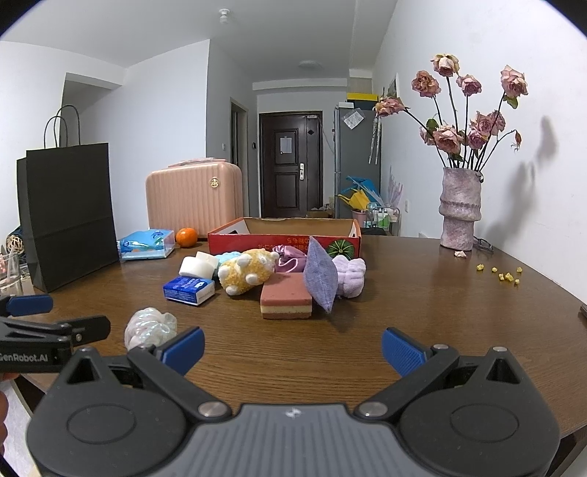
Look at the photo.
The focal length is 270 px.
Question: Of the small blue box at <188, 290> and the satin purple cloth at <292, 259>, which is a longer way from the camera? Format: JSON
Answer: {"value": "satin purple cloth"}

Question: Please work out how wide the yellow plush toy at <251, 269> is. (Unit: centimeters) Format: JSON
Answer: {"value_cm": 5.3}

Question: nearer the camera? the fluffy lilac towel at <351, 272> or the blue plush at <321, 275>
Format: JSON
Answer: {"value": "blue plush"}

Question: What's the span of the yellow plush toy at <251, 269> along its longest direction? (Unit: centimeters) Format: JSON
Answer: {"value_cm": 10.6}

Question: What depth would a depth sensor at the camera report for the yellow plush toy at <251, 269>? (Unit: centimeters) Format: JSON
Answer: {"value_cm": 40.3}

